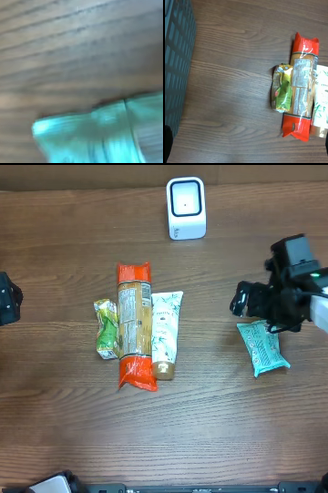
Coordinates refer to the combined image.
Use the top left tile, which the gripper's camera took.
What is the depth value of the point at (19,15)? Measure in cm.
The point at (19,15) sits about 16.8cm away.
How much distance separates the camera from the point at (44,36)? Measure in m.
About 0.168m from the camera.
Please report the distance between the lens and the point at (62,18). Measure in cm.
16.5cm from the camera.
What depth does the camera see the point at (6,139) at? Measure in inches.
Roughly 7.2in.
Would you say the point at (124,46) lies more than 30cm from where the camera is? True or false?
False.
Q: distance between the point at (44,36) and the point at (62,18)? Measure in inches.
Just about 0.6in.
